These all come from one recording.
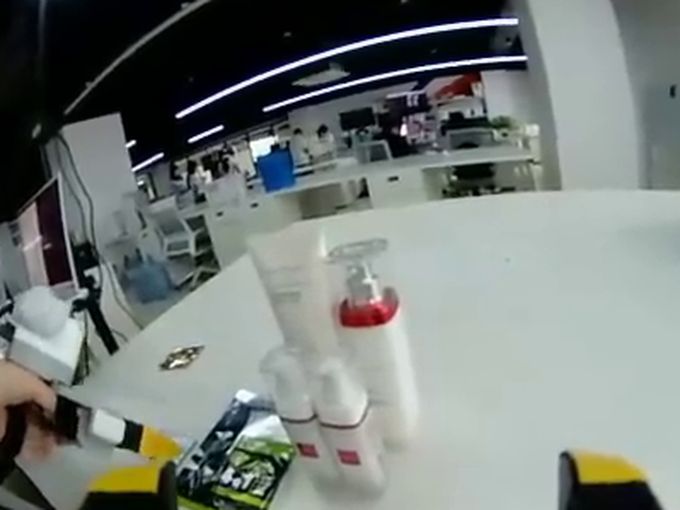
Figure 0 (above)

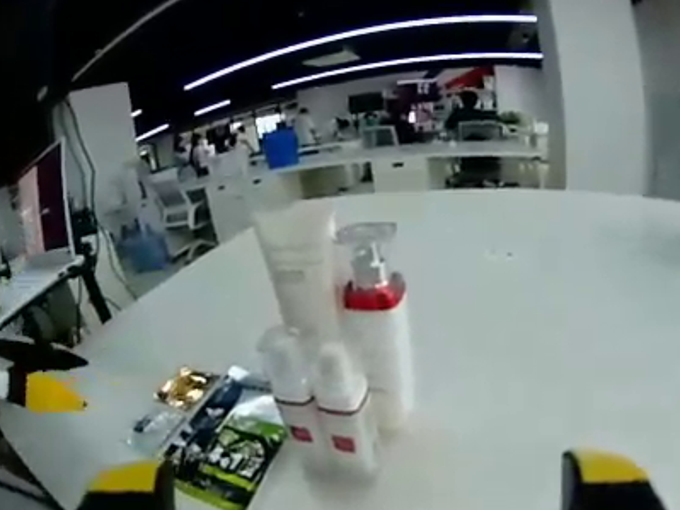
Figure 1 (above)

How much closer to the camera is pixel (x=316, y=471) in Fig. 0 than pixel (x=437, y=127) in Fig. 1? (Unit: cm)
386.9 centimetres

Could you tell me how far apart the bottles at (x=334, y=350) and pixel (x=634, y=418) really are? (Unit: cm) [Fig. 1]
26.4 centimetres

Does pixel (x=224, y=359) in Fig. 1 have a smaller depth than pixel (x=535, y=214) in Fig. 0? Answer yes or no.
yes

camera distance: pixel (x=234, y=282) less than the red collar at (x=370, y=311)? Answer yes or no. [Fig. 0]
no

